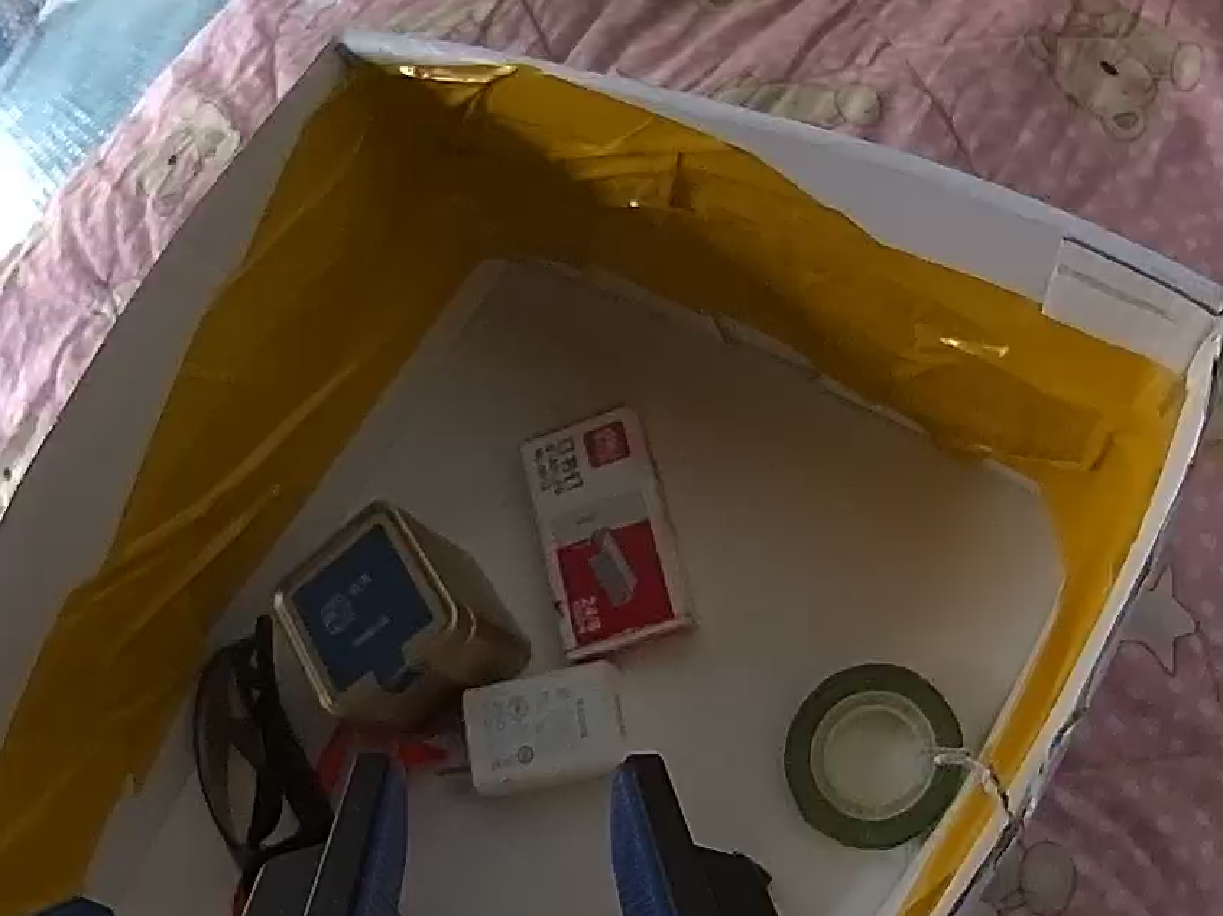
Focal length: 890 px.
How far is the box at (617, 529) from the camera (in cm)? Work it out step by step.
Physical size ≈ 3.7 cm
Edges: (541, 548), (666, 517)
Apparent size = √((666 - 541)² + (548 - 517)²) = 129 px
Distance = focal length × physical size / apparent size = 890 × 3.7 / 129 = 25.5 cm
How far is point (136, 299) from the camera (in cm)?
21.2
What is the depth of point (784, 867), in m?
0.22
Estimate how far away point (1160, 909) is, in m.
0.17
